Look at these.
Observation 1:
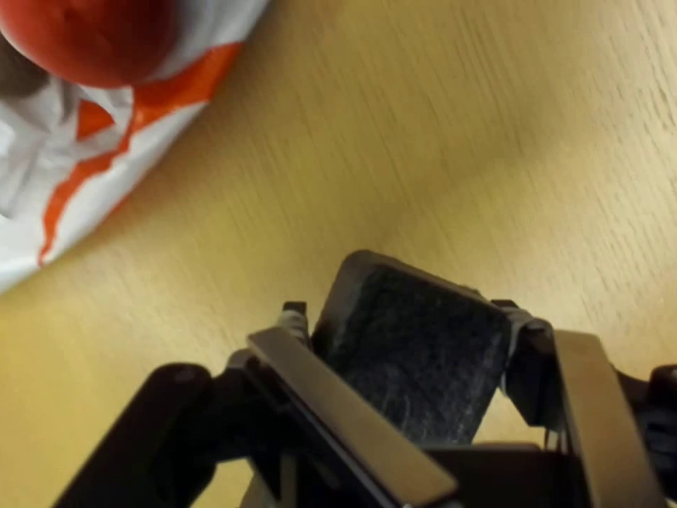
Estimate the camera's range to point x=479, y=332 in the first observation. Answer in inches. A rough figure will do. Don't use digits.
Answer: six inches
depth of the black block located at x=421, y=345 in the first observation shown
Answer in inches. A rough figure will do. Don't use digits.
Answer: six inches
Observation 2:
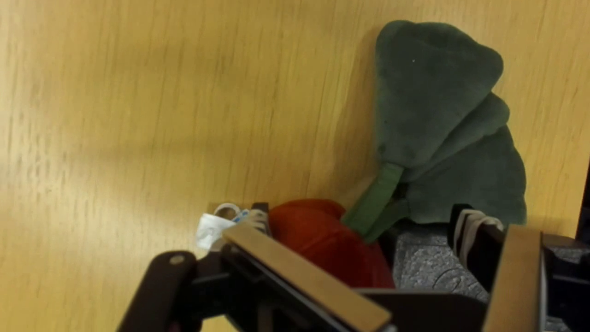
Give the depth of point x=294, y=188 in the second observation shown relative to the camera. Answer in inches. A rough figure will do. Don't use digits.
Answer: eight inches
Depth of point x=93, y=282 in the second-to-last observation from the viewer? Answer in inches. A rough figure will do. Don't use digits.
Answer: thirteen inches
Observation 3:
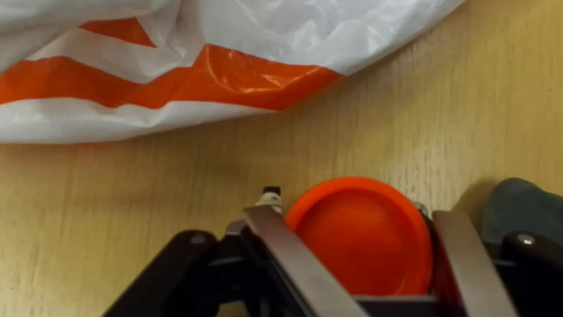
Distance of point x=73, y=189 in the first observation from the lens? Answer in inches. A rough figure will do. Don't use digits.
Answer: eleven inches
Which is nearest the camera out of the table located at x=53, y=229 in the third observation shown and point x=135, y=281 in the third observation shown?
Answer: point x=135, y=281 in the third observation shown
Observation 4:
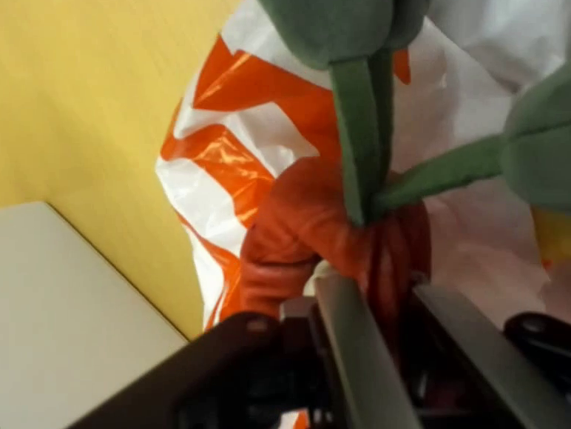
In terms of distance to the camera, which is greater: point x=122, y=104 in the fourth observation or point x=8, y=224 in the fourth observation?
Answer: point x=8, y=224 in the fourth observation
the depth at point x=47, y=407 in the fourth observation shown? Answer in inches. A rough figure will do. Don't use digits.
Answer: thirteen inches
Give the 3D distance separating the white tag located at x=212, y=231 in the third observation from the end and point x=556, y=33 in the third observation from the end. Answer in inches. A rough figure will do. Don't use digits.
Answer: nine inches
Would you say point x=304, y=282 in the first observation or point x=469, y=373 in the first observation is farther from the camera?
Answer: point x=304, y=282 in the first observation
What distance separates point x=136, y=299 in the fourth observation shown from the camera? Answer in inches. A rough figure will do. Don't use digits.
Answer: eighteen inches
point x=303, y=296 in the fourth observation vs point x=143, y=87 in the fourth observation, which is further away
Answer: point x=143, y=87 in the fourth observation
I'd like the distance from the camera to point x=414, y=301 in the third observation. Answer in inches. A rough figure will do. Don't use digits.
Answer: four inches
